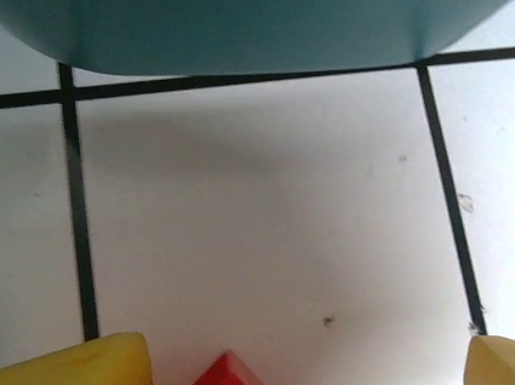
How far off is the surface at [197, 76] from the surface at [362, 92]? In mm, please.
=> 47 millimeters
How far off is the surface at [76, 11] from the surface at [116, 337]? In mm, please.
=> 58 millimeters
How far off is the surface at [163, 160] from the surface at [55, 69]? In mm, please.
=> 37 millimeters
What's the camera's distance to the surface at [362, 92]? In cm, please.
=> 13.6 centimeters
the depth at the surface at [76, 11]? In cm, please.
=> 8.4 centimeters
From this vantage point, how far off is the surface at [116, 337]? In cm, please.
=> 9.0 centimeters
